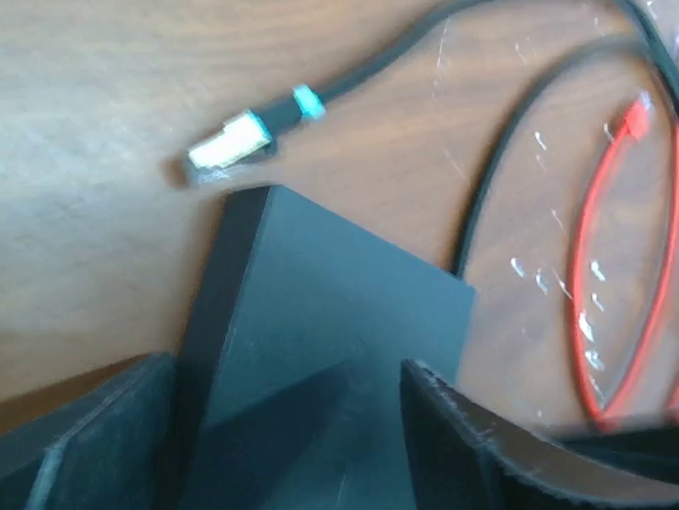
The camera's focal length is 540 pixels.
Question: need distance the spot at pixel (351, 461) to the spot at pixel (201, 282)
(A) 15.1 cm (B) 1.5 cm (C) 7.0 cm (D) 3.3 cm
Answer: (C) 7.0 cm

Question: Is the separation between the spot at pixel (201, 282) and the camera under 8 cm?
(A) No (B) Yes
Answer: (A) No

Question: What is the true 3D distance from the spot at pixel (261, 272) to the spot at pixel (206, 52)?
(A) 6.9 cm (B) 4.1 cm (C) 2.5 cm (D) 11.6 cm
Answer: (A) 6.9 cm

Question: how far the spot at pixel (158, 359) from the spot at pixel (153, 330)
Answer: 1.4 cm

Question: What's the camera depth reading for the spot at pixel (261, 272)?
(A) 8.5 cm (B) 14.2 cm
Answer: (B) 14.2 cm

